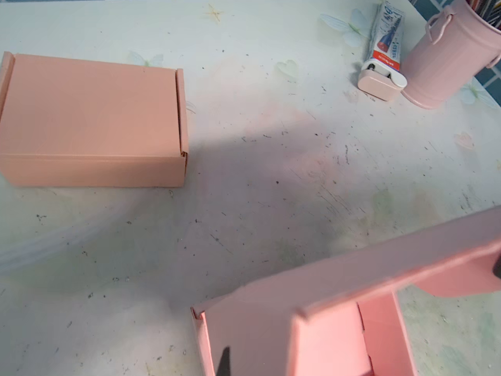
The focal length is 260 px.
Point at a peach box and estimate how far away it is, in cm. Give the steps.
Position in the image: (87, 123)
Endpoints: (81, 186), (93, 61)
Apparent span = √((93 − 81)² + (186 − 61)²) = 126 px
Real span ≈ 11.4 cm
Distance from the camera = focal length × real span / apparent span = 260 × 11.4 / 126 = 23.5 cm
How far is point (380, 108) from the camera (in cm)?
39.7
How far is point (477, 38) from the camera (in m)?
0.331
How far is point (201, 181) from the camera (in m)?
0.278
